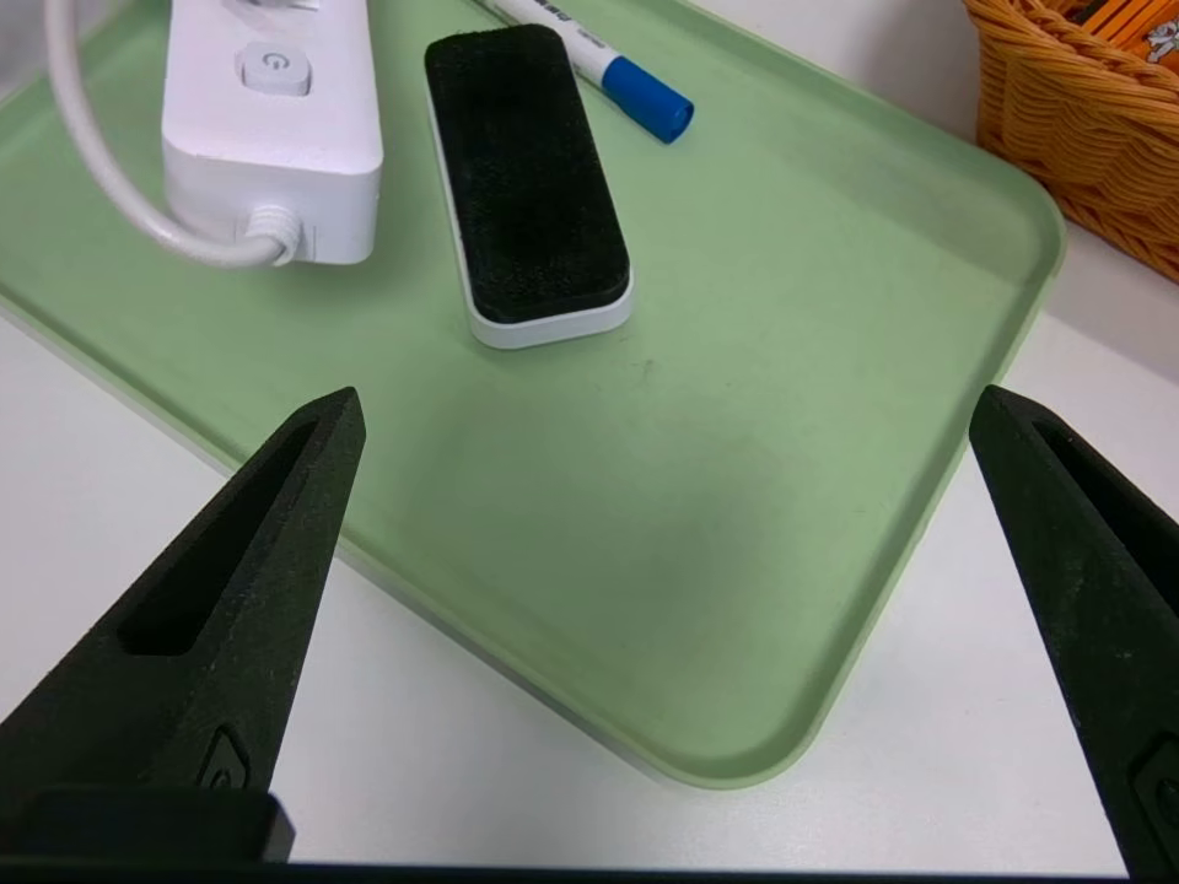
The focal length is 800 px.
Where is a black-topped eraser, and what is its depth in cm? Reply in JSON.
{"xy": [543, 249], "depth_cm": 26.9}
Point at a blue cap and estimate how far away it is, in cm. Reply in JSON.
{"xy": [646, 100], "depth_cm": 31.9}
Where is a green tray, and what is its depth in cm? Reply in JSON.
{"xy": [646, 489], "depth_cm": 27.4}
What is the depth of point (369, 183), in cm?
22.7
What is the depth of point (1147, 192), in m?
0.281
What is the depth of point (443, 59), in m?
0.299
